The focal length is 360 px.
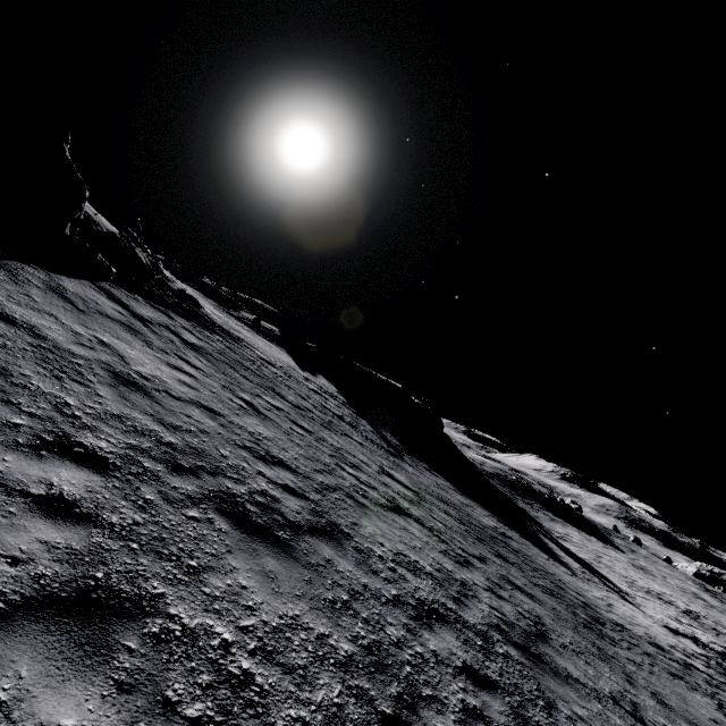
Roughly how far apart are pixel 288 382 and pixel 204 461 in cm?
1259

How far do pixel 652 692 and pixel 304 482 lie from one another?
34.1 feet

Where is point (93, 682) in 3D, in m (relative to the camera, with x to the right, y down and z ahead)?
(-1.86, 2.21, 2.51)

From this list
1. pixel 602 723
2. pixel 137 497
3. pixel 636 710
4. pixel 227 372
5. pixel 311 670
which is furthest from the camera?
pixel 227 372

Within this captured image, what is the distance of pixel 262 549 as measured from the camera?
498 centimetres

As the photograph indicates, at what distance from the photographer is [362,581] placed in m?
5.78

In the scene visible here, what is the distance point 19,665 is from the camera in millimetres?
2359

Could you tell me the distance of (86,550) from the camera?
3383 mm

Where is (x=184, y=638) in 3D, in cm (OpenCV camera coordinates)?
(-157, 241, 319)

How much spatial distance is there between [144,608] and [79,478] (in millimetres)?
1827

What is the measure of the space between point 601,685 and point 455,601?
156 inches

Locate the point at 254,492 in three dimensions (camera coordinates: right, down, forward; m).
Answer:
(-1.87, 2.24, 6.27)

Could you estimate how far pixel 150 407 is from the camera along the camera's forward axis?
6816 mm

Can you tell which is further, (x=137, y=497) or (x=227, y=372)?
(x=227, y=372)

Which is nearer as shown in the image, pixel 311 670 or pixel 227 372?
pixel 311 670

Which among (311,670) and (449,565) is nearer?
(311,670)

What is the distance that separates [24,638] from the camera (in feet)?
8.21

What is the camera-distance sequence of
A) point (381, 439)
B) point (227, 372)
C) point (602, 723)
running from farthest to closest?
point (381, 439) → point (227, 372) → point (602, 723)

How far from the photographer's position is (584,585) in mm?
17188

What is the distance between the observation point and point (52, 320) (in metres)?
7.80

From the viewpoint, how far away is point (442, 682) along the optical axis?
4727mm

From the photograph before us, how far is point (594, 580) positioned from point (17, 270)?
92.0 feet

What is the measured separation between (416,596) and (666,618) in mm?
24090
